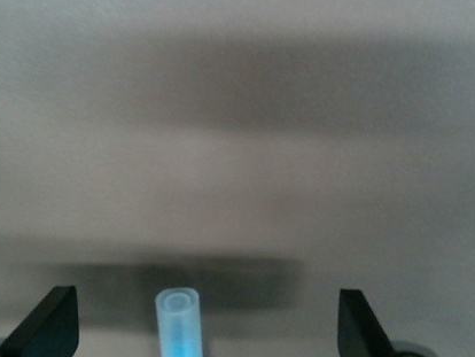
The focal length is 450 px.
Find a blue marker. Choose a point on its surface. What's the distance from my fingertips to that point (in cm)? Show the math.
Where the fingertips would meet: pixel (213, 300), depth ≈ 16.4 cm
Blue marker: pixel (177, 303), depth ≈ 15.9 cm
Forward = object depth - fingertip depth = 15.9 - 16.4 = -0.5 cm
Right of the fingertips ≈ -1.3 cm
Down from the fingertips ≈ 0.0 cm
Distance = √(forward² + right² + down²) = √((-0.5)² + (-1.3)² + 0.0²) = 1.4 cm
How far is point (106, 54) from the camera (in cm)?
13.7
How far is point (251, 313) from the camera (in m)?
0.168
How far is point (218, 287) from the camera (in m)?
0.164
